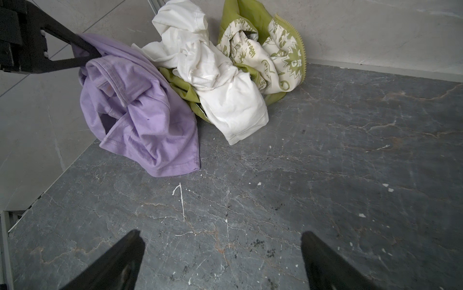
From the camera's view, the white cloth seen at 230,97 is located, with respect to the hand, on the right.
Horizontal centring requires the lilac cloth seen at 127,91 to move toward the right.
